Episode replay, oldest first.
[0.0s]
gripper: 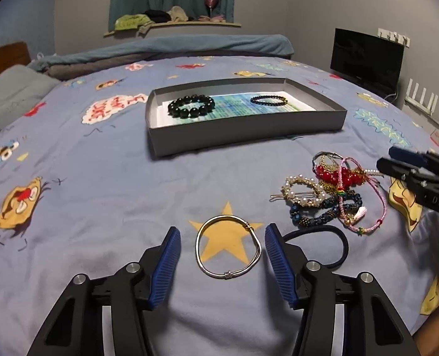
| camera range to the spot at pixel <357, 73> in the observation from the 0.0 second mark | 44.5 inches. |
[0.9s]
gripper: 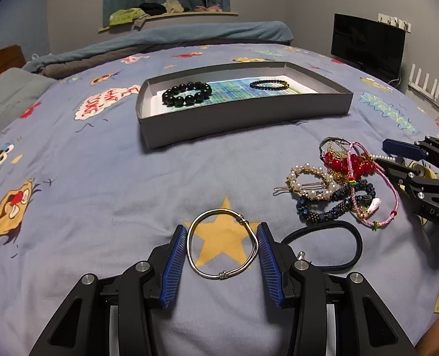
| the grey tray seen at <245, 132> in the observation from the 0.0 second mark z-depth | 8.7 inches. |
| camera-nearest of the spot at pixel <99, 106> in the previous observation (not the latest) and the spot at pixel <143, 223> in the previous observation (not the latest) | The spot at pixel <143, 223> in the previous observation (not the latest). |
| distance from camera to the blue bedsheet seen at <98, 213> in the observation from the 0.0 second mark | 5.6 inches. |
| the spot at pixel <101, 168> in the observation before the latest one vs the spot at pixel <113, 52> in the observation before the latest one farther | The spot at pixel <113, 52> in the observation before the latest one. |
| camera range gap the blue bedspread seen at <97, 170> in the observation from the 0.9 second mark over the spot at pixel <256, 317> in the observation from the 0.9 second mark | 3.4 inches. |
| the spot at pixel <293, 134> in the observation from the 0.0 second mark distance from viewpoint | 9.6 inches. |
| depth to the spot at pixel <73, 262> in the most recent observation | 3.7 inches. |
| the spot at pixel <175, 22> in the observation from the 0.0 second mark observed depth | 64.1 inches. |
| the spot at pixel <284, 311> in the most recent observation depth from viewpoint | 3.3 inches. |
